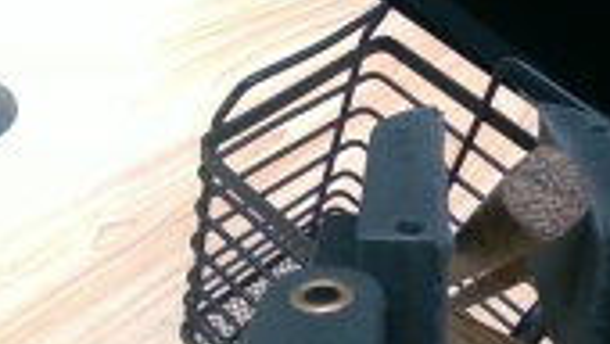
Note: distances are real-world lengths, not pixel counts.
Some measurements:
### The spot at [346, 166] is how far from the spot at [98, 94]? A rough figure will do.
127 mm.

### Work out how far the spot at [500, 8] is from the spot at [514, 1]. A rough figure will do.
35 mm.

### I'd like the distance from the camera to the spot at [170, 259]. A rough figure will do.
340 mm.

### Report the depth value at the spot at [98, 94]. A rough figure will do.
401 mm.

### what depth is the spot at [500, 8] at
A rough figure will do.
1358 mm.

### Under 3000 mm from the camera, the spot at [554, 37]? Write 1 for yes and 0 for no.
1

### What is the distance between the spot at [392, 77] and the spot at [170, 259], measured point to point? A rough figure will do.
179 mm.

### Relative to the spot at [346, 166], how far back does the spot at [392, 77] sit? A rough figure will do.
60 mm.

